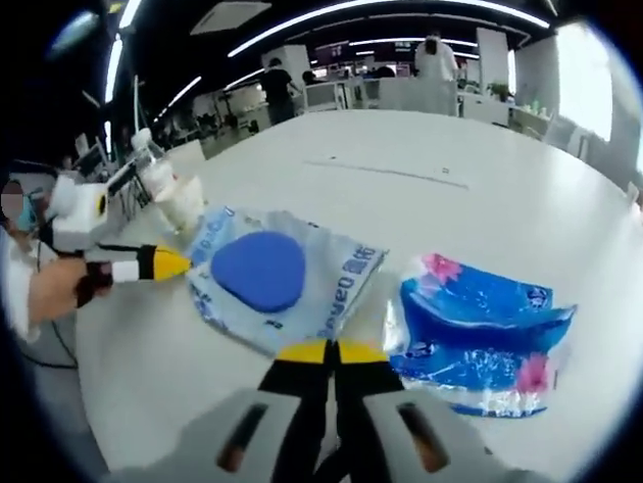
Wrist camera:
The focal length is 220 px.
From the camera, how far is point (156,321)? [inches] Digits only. 6.7
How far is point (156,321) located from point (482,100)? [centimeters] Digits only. 318.5
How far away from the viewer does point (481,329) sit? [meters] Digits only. 0.089
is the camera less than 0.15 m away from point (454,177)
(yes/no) No
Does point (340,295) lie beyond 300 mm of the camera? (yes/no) No
